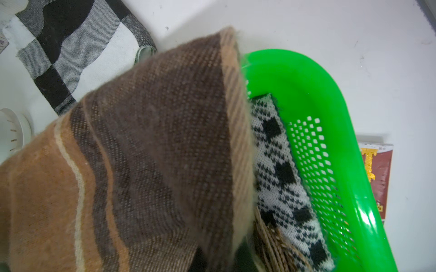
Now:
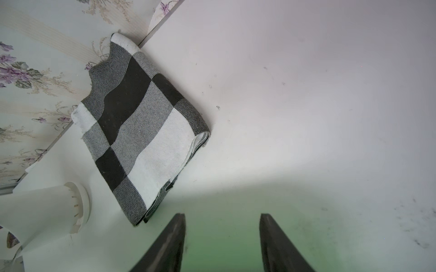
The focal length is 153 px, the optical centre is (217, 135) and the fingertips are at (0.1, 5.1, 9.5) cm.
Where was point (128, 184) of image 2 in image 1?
[72, 102]
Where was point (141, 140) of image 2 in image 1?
[86, 57]
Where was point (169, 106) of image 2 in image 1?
[116, 20]
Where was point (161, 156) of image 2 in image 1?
[107, 72]
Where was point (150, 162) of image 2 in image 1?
[95, 78]
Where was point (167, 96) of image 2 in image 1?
[114, 10]
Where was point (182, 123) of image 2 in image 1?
[129, 38]
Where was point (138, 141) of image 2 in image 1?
[83, 57]
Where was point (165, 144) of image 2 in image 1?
[111, 61]
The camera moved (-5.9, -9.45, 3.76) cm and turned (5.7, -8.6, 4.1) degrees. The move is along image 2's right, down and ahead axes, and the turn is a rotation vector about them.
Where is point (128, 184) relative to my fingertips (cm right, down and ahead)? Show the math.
Match in image 1: (72, 102)
Lens distortion: small, but non-square pixels can throw off triangulation
Depth by eye ≈ 28.5 cm
Right of the camera ≈ -16.7 cm
Down from the camera ≈ 8.6 cm
From the fingertips = (right, down, depth) − fingertips = (-16.7, 8.6, 28.5) − (0.1, 5.1, 9.5) = (-16.8, 3.5, 19.0) cm
Between the fingers? no
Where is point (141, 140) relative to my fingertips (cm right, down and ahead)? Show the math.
Match in image 1: (86, 57)
Lens distortion: small, but non-square pixels can throw off triangulation
Depth by eye ≈ 27.9 cm
Right of the camera = (x − centre x) × depth ÷ focal length = (141 − 217) × 27.9 ÷ 153 = -13.9 cm
Down from the camera = (y − centre y) × depth ÷ focal length = (140 − 135) × 27.9 ÷ 153 = 0.9 cm
From the fingertips = (right, down, depth) − fingertips = (-13.9, 0.9, 27.9) − (0.1, 5.1, 9.5) = (-14.0, -4.2, 18.4) cm
Between the fingers? no
